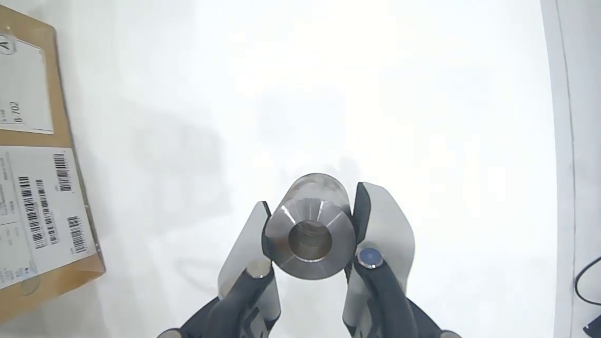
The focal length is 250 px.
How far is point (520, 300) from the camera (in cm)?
19.4
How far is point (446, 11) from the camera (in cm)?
16.8
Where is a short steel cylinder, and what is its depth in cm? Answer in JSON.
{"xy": [312, 232], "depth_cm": 10.5}
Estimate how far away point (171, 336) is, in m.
0.068
